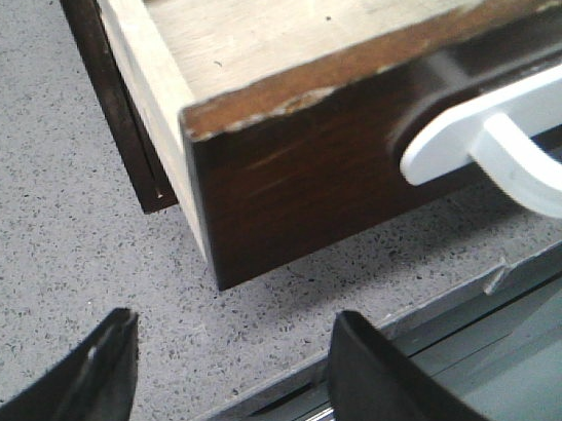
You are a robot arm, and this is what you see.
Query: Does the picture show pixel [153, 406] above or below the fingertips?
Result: below
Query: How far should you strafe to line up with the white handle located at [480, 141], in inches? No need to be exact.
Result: right by 3 inches
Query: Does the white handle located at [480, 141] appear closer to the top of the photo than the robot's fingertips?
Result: yes
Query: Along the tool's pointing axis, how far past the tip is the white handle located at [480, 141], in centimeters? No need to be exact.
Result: 4 centimeters
